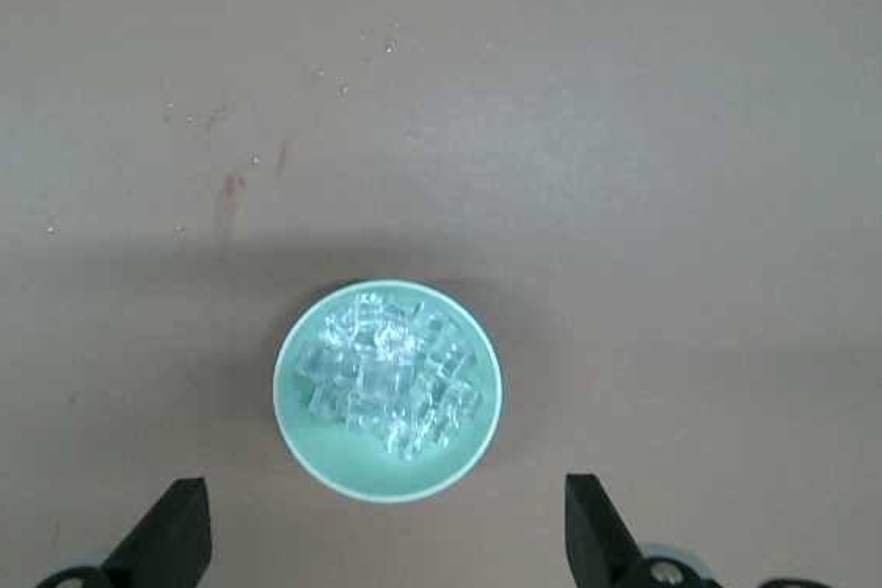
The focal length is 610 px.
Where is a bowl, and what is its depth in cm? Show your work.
Location: (352, 461)
Endpoints: (273, 392), (501, 392)
Size in the image = 501 - 273 = 228 px
True size ≈ 13.6 cm
Depth = focal length × true size / size in the image = 610 × 13.6 / 228 = 36.4 cm
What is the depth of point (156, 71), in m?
0.386
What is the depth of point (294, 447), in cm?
36.1
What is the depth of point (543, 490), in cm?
42.0
